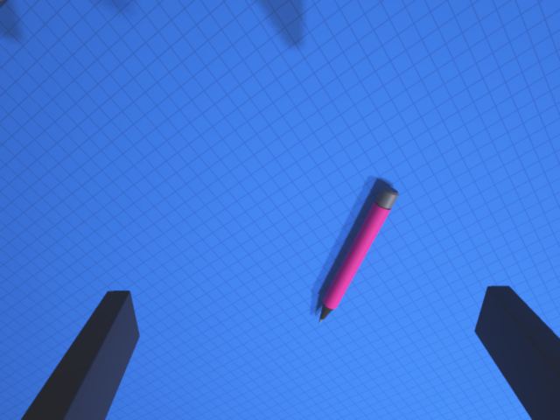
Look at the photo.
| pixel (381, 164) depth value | 8 in |
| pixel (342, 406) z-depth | 12 in |
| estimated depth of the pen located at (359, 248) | 9 in |
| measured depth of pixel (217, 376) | 11 in |
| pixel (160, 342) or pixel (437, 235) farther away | Pixel (160, 342) |
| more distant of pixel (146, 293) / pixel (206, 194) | Pixel (146, 293) |
